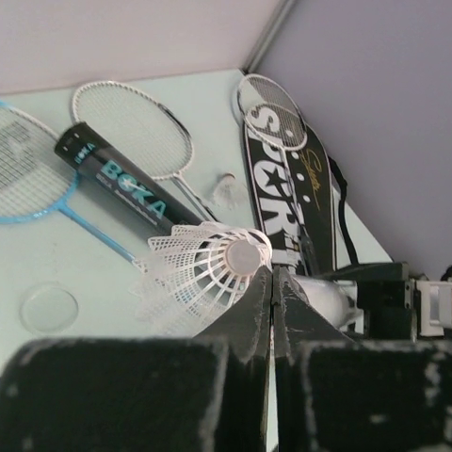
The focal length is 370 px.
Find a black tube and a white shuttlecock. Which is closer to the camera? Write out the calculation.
Black tube: pixel (82, 148), depth ≈ 54.4 cm
White shuttlecock: pixel (229, 193), depth ≈ 73.4 cm
Compare the depths: 54.4 < 73.4
Closer: black tube
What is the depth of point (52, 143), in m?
0.593
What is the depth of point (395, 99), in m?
0.829
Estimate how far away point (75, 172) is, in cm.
58.5
